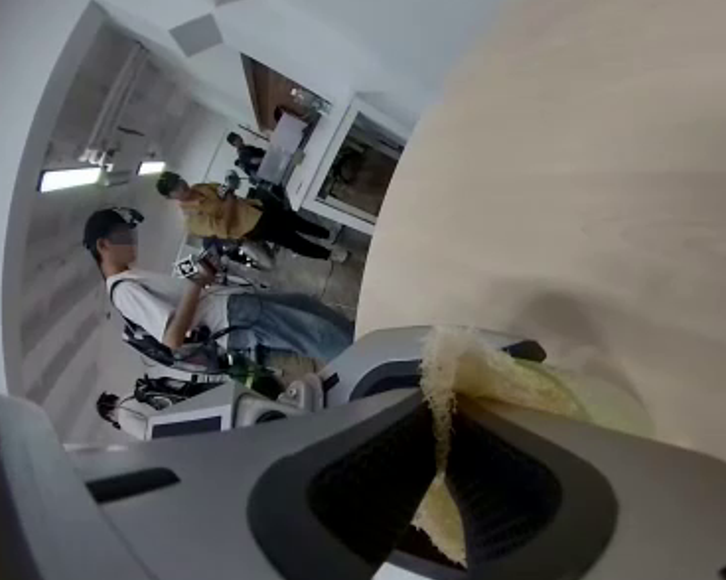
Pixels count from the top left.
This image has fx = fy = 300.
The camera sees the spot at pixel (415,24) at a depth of 694 millimeters.
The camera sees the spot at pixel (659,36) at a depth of 101 millimeters.
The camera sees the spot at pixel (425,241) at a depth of 314 millimeters.
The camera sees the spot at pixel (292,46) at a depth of 1042 millimeters.
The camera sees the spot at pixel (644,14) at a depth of 109 millimeters.
